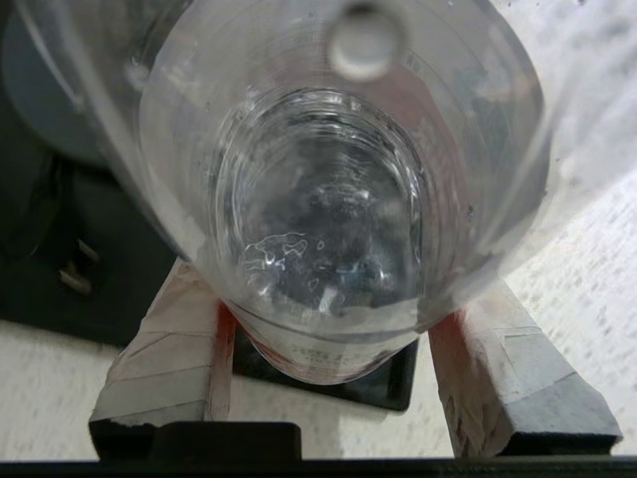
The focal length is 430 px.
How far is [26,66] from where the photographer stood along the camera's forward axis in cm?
19.8

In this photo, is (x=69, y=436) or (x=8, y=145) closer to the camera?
(x=69, y=436)

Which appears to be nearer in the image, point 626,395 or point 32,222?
point 32,222

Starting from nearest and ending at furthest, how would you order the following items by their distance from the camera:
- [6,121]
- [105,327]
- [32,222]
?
[32,222] < [105,327] < [6,121]

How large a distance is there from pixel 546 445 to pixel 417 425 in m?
0.122

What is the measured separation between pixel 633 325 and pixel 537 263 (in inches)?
1.84

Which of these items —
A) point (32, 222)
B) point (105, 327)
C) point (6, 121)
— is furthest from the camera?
point (6, 121)

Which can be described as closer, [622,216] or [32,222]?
[32,222]

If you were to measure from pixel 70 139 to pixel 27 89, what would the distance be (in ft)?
0.118

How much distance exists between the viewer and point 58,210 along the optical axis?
168mm

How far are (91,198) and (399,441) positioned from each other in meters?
0.181

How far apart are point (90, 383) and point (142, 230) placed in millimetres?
74

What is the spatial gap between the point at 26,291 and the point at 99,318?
0.127 feet

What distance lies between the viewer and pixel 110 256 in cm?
19.5

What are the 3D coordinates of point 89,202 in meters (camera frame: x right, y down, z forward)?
(-0.112, -0.018, 0.200)

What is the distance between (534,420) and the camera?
73 millimetres

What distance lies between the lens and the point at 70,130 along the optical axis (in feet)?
0.629

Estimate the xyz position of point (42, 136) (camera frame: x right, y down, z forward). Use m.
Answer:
(-0.130, -0.048, 0.189)

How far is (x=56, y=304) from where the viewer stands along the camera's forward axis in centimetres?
18.8

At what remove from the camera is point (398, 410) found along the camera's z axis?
0.593 ft

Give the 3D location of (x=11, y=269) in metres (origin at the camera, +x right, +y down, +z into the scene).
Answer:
(-0.148, 0.015, 0.193)

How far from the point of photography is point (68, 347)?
187 mm

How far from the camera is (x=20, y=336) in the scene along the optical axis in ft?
0.611
